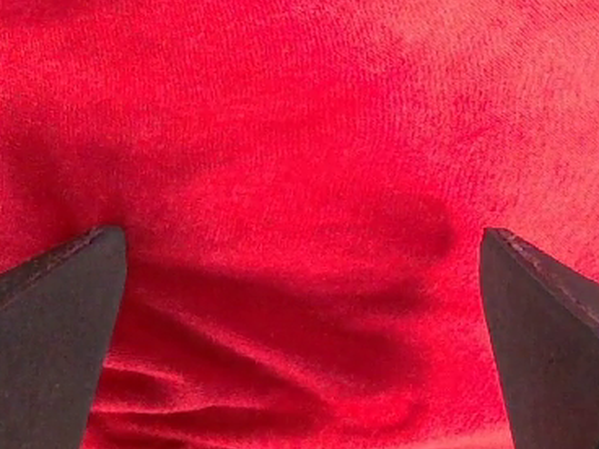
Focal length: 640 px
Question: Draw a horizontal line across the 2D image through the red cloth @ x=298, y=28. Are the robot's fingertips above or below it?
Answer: Below.

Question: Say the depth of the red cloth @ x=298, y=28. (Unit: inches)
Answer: ~5.5in.

